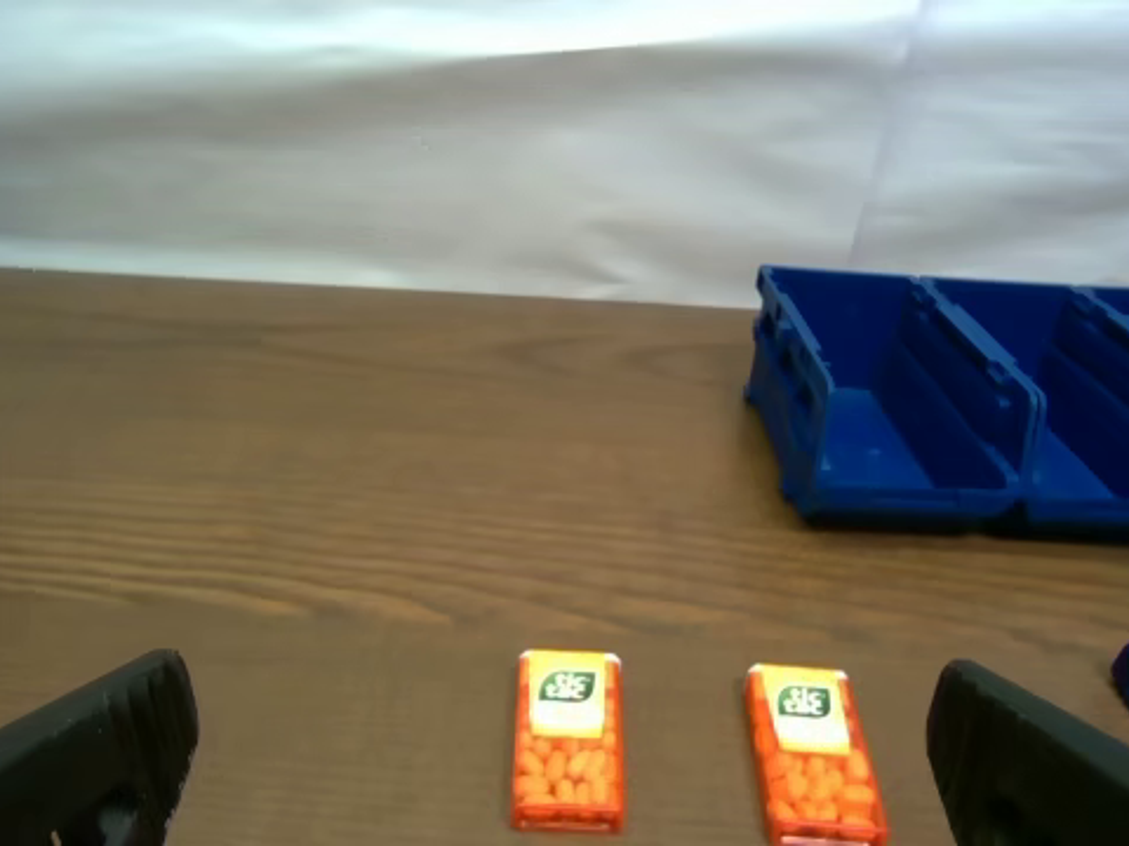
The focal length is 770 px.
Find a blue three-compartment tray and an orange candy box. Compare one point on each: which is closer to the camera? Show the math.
Blue three-compartment tray: at (1104, 442), depth ~ 42.2 cm
Orange candy box: at (822, 795), depth ~ 25.5 cm
Comparison: 25.5 < 42.2
Closer: orange candy box
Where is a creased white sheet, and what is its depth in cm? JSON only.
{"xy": [570, 149], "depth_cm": 54.8}
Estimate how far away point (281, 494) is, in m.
0.39
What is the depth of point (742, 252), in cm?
58.2
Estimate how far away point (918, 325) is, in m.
0.44
